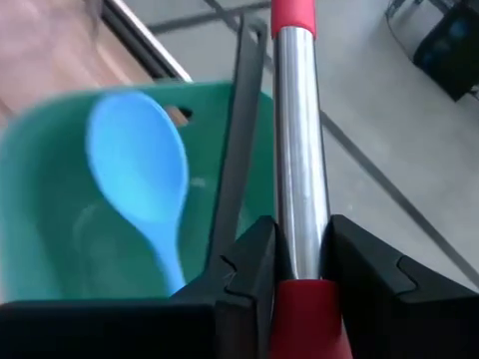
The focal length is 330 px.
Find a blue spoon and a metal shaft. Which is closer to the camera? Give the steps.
Blue spoon: pixel (138, 164), depth ~ 20.4 cm
Metal shaft: pixel (300, 170), depth ~ 10.0 cm
Compare the depths: 10.0 < 20.4
Closer to the camera: metal shaft
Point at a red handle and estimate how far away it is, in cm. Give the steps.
Pixel: (286, 15)
Edges: (271, 19), (314, 19)
Apparent span = 314 - 271 = 43 px
Physical span ~ 1.7 cm
Distance from the camera = focal length * physical span / apparent span = 330 * 1.7 / 43 = 13.0 cm
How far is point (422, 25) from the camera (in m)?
2.75
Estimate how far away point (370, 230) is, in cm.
151.0
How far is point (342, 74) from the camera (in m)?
2.04
